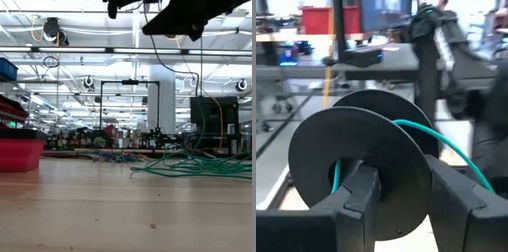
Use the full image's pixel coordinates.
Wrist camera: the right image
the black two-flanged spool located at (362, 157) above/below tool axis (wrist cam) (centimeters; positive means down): -1.4
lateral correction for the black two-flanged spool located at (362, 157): left
